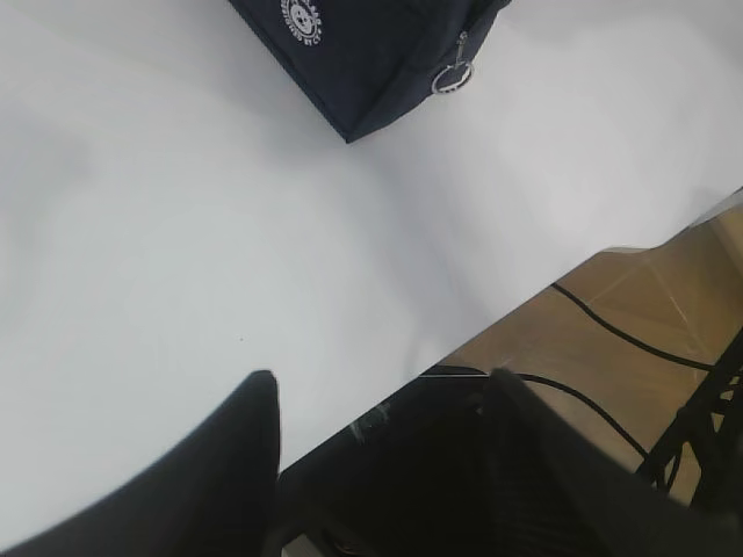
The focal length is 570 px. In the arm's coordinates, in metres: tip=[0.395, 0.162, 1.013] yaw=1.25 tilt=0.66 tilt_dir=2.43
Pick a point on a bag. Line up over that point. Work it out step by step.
Bag: pixel (367, 60)
Going straight down, the gripper lands at: (261, 401)
Gap right in the image ~ 0.044 m
Gap up in the image ~ 0.198 m
Image right, in the arm's axes = (cos(yaw), sin(yaw)) = (cos(1.25), sin(1.25)) = (0.315, 0.949)
Image up, in the arm's axes = (-sin(yaw), cos(yaw)) = (-0.949, 0.315)
Move = gap right * image right + gap up * image up = 0.044 * (0.315, 0.949) + 0.198 * (-0.949, 0.315) = (-0.174, 0.104) m
New position = tip + move = (0.395, 0.162) + (-0.174, 0.104) = (0.221, 0.266) m
Length of the move = sqrt((-0.174)**2 + 0.104**2) = 0.203 m
Lined up already (within 0.02 m)? 0.203 >= 0.02, so no
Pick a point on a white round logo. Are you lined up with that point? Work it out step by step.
White round logo: pixel (303, 20)
Going straight down, the gripper lands at: (261, 401)
Gap right in the image ~ 0.007 m
Gap up in the image ~ 0.229 m
Image right, in the arm's axes = (cos(yaw), sin(yaw)) = (cos(1.25), sin(1.25)) = (0.315, 0.949)
Image up, in the arm's axes = (-sin(yaw), cos(yaw)) = (-0.949, 0.315)
Move = gap right * image right + gap up * image up = 0.007 * (0.315, 0.949) + 0.229 * (-0.949, 0.315) = (-0.215, 0.079) m
New position = tip + move = (0.395, 0.162) + (-0.215, 0.079) = (0.180, 0.241) m
Length of the move = sqrt((-0.215)**2 + 0.079**2) = 0.229 m
Lined up (within 0.02 m)? 0.229 >= 0.02, so no
